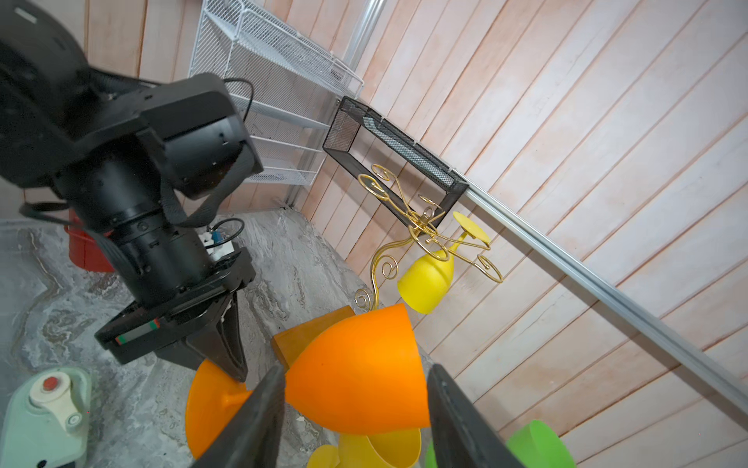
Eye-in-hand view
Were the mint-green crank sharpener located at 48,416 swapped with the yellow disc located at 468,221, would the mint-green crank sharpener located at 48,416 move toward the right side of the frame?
yes
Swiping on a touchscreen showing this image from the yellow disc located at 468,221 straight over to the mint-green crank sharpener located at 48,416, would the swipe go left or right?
left
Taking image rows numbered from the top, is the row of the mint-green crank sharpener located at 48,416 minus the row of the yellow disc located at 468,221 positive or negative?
positive
